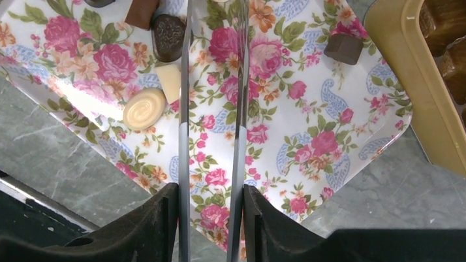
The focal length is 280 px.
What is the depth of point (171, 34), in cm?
20.4
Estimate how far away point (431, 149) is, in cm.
26.4
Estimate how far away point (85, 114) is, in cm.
22.6
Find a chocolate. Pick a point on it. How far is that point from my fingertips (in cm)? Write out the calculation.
Where the fingertips would meet: pixel (212, 191), depth ≈ 14.9 cm
Chocolate: pixel (343, 48), depth ≈ 21.5 cm
Ahead = object depth - fingertip depth = 21.5 - 14.9 = 6.6 cm
Right of the fingertips ≈ 9.8 cm
Down from the fingertips ≈ -10.0 cm
Total distance = √(ahead² + right² + down²) = √(6.6² + 9.8² + (-10.0)²) = 15.5 cm
